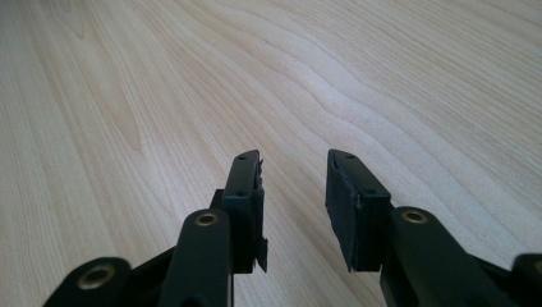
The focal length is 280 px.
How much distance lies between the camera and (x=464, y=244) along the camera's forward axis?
0.124 meters

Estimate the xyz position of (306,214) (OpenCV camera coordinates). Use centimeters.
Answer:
(1.9, 3.1, 14.2)

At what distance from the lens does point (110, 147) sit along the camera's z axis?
18.5 cm

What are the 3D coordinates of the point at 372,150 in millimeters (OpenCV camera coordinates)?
(55, -2, 148)

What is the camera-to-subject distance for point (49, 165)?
19.1 centimetres

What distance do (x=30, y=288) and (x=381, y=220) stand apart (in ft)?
0.646

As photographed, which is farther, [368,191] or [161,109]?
[161,109]

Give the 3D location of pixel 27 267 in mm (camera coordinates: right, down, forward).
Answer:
(-144, 67, 164)

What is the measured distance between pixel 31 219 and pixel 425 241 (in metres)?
0.221

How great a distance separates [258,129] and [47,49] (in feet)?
0.714

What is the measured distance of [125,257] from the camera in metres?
0.153

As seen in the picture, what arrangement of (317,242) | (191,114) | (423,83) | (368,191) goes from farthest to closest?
1. (191,114)
2. (423,83)
3. (317,242)
4. (368,191)

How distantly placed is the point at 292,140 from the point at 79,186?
140 mm

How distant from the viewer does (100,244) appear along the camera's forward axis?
15.9cm

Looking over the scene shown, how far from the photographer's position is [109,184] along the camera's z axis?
0.174m

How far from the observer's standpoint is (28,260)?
16.5 cm

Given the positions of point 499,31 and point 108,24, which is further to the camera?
point 108,24

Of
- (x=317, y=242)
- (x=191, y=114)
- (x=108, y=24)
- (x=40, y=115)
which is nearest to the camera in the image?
(x=317, y=242)

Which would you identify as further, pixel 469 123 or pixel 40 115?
pixel 40 115

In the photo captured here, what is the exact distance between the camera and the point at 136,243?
0.155 metres

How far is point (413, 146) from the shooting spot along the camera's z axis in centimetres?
14.5

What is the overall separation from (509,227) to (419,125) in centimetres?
6.0

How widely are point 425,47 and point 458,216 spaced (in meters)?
0.100
